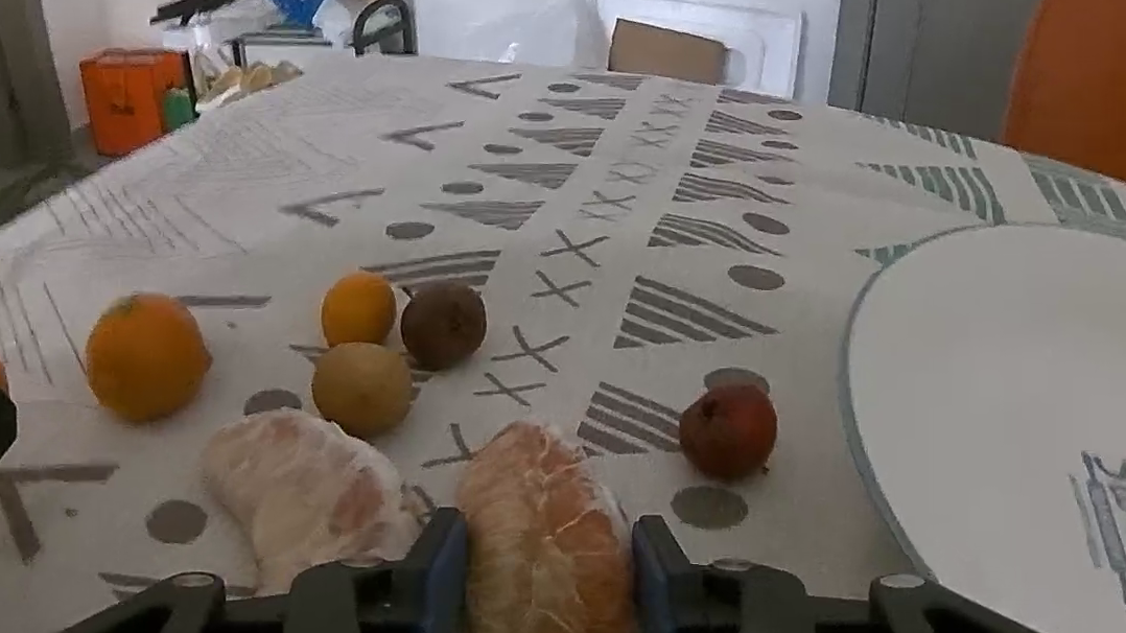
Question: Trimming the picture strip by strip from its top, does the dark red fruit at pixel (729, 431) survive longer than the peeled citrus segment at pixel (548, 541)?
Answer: no

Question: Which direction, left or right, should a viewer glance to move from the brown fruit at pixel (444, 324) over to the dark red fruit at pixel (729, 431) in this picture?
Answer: right

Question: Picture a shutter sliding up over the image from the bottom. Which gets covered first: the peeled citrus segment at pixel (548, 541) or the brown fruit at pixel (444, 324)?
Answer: the peeled citrus segment

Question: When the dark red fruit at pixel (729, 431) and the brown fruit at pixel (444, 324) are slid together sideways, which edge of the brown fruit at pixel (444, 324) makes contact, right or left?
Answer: right

